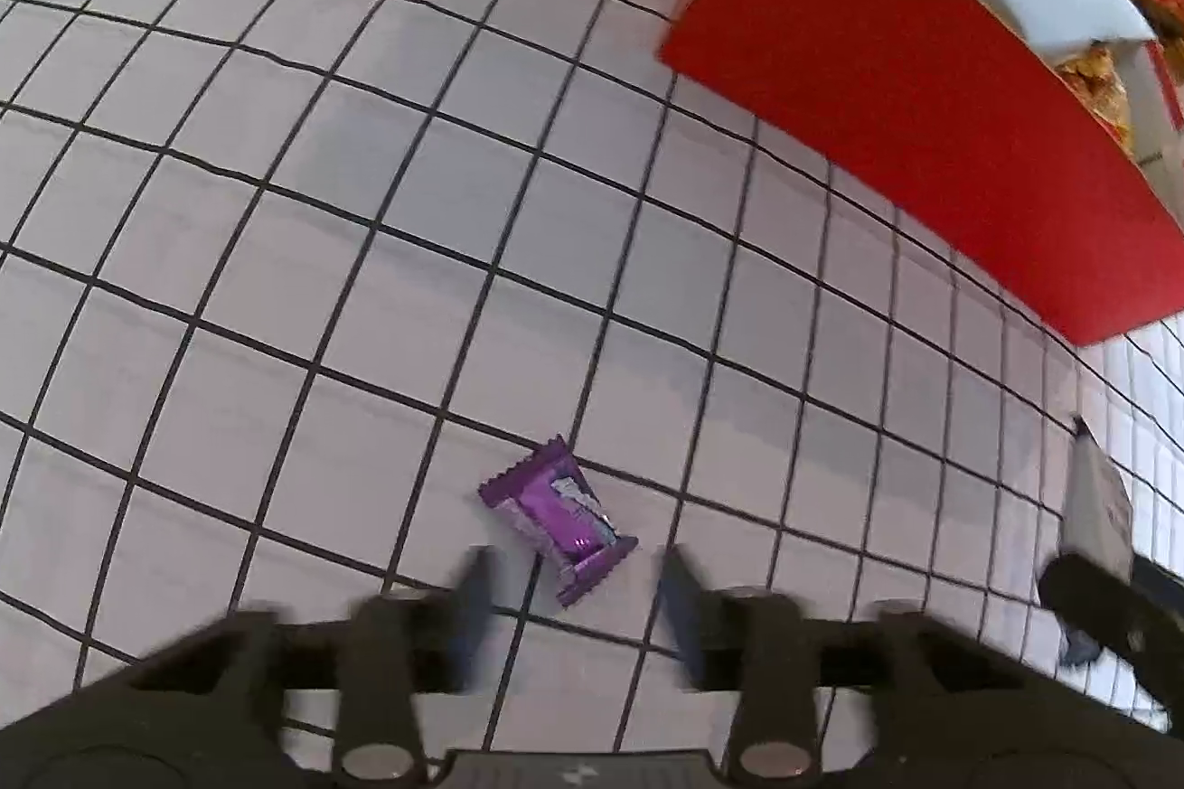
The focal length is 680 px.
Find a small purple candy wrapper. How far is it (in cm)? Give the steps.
Location: (558, 516)
Opposite edges: (516, 463), (603, 580)
Apparent size = √((603 - 516)² + (580 - 463)²) = 146 px
True size ≈ 4.1 cm
Depth = focal length · true size / apparent size = 680 · 4.1 / 146 = 19.1 cm
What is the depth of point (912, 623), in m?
0.086
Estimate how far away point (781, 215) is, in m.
0.247
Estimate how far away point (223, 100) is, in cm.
18.5
